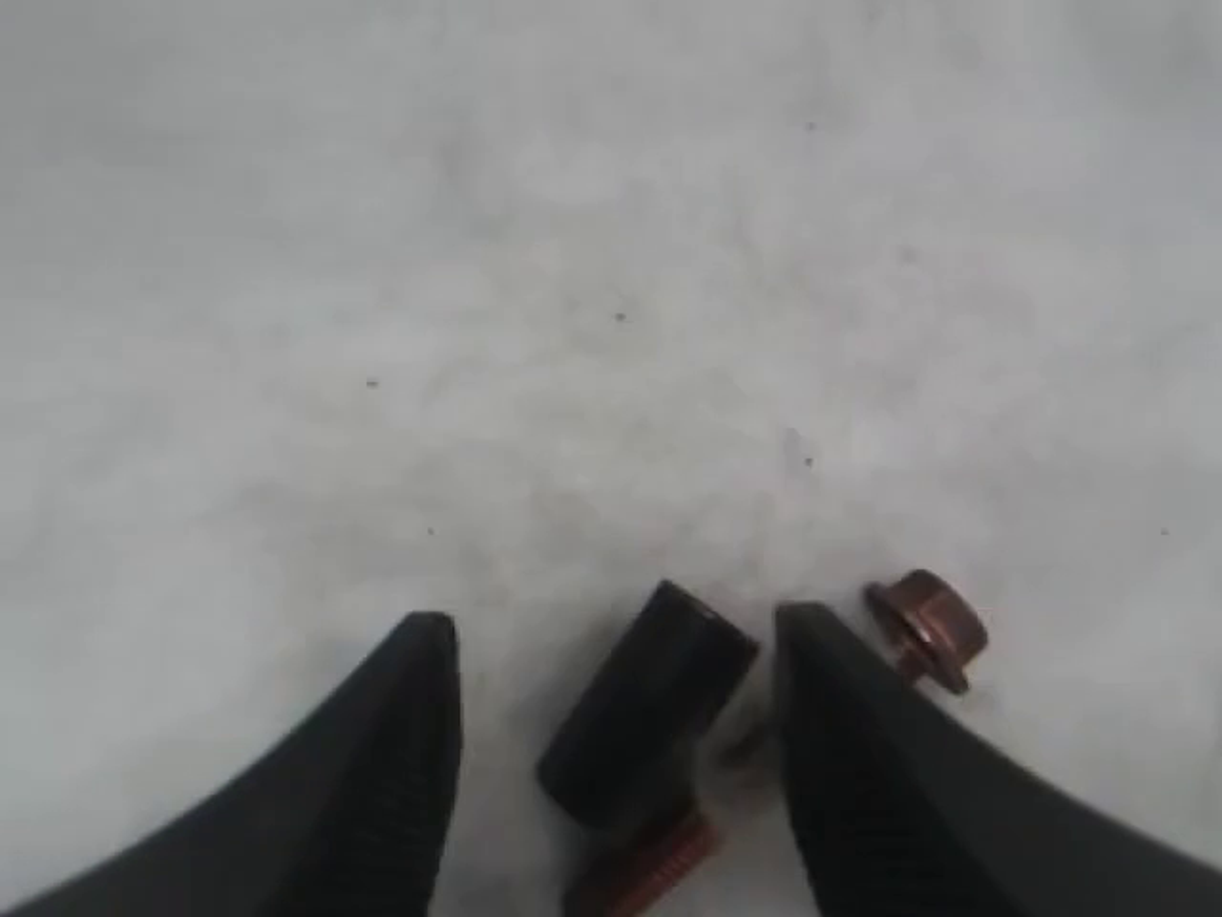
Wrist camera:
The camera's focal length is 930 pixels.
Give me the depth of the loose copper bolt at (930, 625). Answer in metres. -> about 0.140 m
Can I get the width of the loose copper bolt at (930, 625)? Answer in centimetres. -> about 1.3 cm
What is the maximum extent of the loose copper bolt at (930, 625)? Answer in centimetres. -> about 1.9 cm
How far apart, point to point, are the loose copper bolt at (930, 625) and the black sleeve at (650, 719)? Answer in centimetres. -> about 4.4 cm
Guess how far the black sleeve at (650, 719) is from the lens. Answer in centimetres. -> about 13.3 cm
